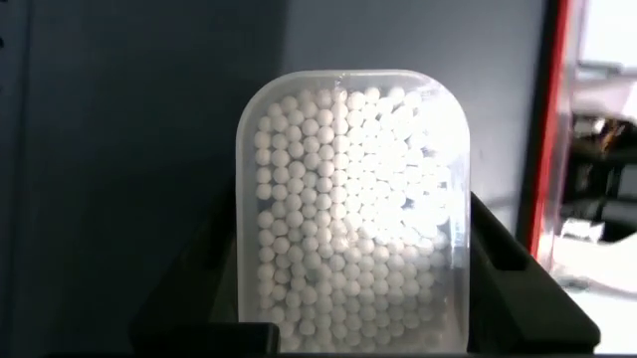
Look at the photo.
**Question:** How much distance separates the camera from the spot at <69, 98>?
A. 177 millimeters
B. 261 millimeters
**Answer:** A. 177 millimeters

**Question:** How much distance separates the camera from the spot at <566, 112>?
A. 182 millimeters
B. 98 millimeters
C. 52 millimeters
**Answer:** A. 182 millimeters

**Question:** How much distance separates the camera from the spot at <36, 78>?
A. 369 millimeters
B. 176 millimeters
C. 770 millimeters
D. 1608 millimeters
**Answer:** B. 176 millimeters

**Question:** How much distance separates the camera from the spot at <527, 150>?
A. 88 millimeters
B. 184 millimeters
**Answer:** B. 184 millimeters

